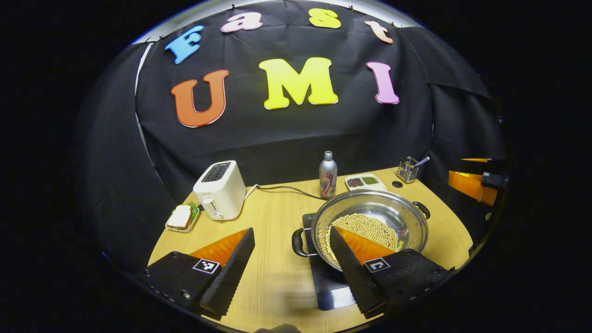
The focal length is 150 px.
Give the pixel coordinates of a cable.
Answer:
[299, 190]

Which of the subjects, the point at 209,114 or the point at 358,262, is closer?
the point at 358,262

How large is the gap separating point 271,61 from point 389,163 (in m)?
0.854

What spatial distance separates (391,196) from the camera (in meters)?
0.313

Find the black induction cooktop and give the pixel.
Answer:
(330,289)

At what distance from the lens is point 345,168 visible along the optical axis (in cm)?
77.4

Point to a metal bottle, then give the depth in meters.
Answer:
(328, 175), 0.462 meters

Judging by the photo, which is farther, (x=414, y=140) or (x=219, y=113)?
(x=414, y=140)

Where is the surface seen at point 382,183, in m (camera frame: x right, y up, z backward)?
(0.343, -0.064, -0.503)

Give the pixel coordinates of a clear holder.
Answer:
(408, 169)

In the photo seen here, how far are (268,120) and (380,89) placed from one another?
58.6cm

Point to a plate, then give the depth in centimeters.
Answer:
(186,231), 35.5 centimeters

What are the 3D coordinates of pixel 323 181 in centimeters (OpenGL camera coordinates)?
(9.6, -4.7, -47.9)

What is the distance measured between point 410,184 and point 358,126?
0.401 meters

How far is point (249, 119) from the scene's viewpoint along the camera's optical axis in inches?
23.15

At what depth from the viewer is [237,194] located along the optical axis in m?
0.477

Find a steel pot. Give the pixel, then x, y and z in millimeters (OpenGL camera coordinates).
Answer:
(370,206), at (197, -110, -337)

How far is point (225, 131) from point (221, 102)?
0.151 meters

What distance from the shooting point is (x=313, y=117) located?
627mm

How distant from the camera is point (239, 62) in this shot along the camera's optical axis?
0.447 metres

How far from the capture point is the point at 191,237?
1.159 ft

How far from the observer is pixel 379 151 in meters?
0.706

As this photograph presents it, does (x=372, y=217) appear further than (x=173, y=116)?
No
